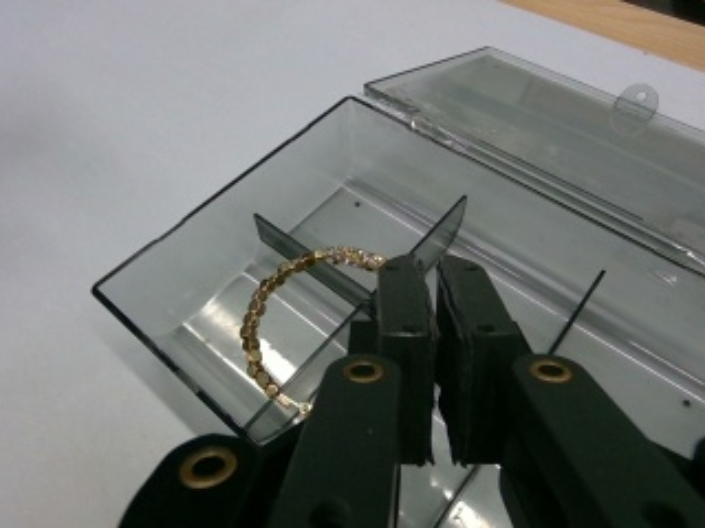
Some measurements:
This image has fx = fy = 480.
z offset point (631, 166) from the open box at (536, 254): 4 cm
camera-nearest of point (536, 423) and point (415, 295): point (536, 423)
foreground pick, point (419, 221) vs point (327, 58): point (419, 221)
